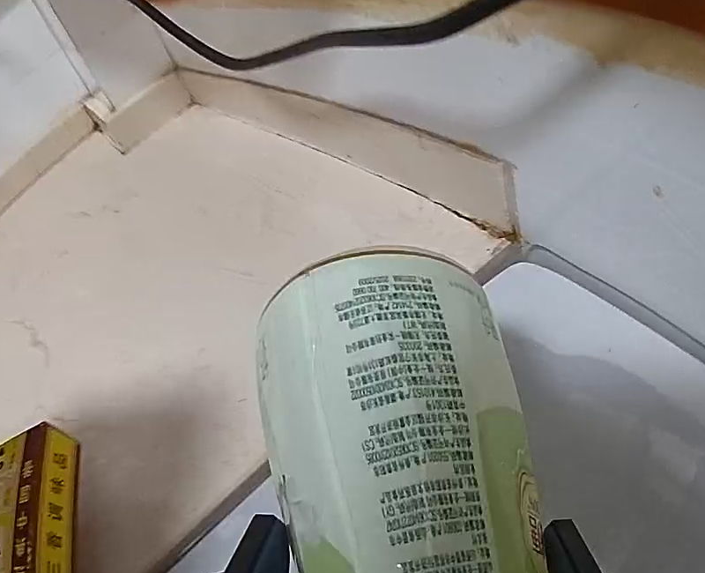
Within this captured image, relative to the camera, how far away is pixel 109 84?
0.528 meters

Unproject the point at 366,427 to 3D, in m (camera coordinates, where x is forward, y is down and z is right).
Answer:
(0.104, 0.027, 0.003)

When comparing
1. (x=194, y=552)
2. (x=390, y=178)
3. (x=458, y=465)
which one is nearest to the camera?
(x=458, y=465)

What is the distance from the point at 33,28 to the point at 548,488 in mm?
787

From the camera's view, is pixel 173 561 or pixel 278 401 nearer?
pixel 278 401

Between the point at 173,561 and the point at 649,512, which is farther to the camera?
the point at 173,561

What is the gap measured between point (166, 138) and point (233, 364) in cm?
34.7

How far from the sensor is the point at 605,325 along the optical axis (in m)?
0.209

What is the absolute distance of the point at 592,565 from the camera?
0.278 feet

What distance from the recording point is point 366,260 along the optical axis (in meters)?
0.124

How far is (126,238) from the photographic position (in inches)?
15.78

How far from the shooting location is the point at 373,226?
1.021ft

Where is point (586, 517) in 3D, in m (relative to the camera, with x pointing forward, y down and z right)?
(0.158, 0.075, 0.078)

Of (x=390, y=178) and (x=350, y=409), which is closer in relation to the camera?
(x=350, y=409)

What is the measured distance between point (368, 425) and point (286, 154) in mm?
331

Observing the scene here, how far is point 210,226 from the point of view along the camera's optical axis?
14.36 inches

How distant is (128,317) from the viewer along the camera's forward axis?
327 mm

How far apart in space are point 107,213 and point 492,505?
44.5cm

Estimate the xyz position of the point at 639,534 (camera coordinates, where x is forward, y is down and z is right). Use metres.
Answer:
(0.148, 0.079, 0.095)

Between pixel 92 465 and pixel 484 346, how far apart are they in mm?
226

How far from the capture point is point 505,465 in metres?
0.102

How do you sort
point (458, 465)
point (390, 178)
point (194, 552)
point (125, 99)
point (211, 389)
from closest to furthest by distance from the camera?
point (458, 465), point (194, 552), point (211, 389), point (390, 178), point (125, 99)

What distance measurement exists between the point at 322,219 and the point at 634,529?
9.53 inches
